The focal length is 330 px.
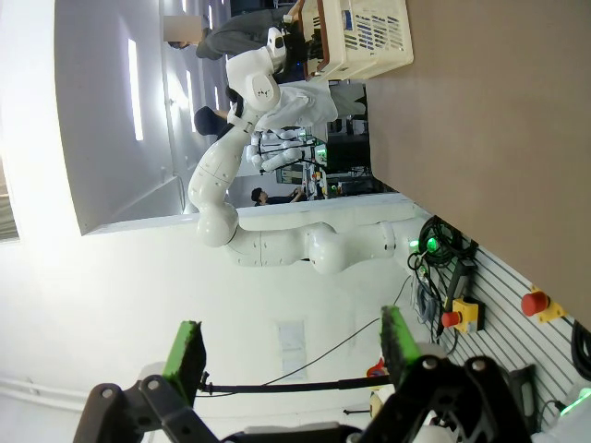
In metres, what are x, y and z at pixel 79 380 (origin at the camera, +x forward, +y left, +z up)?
(2.280, 1.905, -1.348)

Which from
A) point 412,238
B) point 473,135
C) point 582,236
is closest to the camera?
point 582,236

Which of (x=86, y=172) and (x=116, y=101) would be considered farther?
(x=116, y=101)

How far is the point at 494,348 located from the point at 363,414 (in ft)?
7.445

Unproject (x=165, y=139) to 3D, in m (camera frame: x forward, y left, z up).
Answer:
(3.744, 1.584, 1.077)

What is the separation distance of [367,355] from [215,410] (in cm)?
136.5

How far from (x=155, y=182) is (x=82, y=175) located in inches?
55.44

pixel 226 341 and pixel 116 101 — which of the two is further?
pixel 116 101

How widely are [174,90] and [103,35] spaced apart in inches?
74.92

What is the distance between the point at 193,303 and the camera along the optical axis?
2.078 metres

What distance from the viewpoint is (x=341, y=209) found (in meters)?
2.003

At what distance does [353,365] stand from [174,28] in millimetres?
2514

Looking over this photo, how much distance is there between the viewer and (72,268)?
1.977 meters

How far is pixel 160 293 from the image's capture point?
6.723 feet

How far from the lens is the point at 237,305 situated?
82.63 inches

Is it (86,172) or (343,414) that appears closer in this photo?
(86,172)

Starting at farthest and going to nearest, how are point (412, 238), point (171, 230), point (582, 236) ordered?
point (171, 230) > point (412, 238) > point (582, 236)

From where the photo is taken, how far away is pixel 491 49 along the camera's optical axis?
38.3 centimetres

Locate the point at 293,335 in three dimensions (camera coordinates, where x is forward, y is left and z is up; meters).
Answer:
(2.187, 0.017, -0.734)

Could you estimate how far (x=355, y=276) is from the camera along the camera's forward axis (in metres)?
2.076

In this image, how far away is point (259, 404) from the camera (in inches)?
97.32

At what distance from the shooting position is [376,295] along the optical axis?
2.126m

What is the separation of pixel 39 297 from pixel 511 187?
9.557 feet
